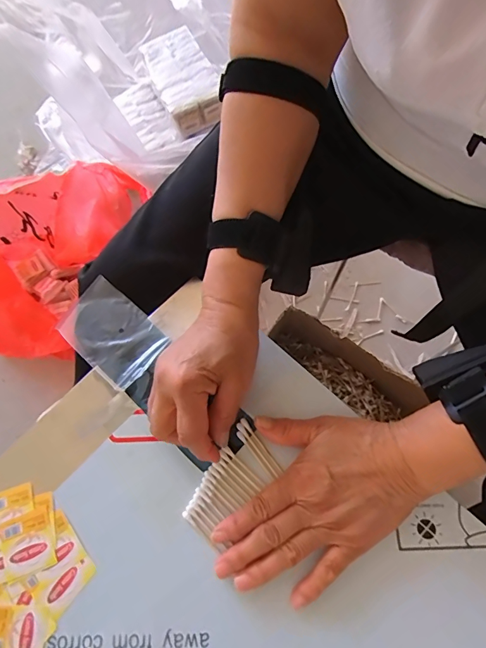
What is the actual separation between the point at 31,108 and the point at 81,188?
25.12 inches

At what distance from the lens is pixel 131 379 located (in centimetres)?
35.9

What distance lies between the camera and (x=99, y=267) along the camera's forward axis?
0.39m

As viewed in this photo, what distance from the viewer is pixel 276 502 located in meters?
0.31

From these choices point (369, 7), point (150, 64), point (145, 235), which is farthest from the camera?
point (150, 64)

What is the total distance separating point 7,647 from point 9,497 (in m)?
0.10

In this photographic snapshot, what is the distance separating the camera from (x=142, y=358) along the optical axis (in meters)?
0.36

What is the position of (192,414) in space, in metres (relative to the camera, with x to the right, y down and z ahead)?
(-0.036, 0.065, 0.286)

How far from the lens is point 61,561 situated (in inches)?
12.42

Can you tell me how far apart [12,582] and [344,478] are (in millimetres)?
268

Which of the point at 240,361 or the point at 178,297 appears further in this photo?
the point at 178,297

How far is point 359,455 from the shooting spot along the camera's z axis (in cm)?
29.8

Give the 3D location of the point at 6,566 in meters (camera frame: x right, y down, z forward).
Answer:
(-0.185, 0.190, 0.315)

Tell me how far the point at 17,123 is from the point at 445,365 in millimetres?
1275

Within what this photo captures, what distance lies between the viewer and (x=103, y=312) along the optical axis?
37.9 cm

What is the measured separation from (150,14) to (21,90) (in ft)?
1.81

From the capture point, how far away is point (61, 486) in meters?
0.33

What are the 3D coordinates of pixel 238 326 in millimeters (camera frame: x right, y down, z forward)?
(-3, 2, 302)

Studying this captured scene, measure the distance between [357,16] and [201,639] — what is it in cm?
40.9

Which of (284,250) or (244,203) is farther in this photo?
(284,250)

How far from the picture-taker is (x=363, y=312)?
0.85 metres

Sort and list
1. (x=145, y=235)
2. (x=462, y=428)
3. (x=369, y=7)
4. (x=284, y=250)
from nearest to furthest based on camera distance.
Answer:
(x=369, y=7)
(x=462, y=428)
(x=284, y=250)
(x=145, y=235)

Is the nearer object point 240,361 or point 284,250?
point 240,361
